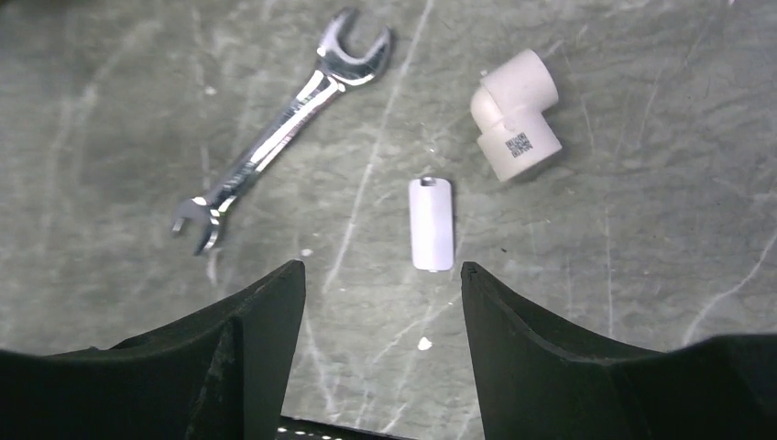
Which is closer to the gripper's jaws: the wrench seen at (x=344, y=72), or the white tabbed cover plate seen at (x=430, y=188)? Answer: The white tabbed cover plate is the nearer one.
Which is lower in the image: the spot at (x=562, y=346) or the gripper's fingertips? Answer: The spot at (x=562, y=346) is lower in the image.
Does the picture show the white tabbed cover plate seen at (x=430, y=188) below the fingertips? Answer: No.
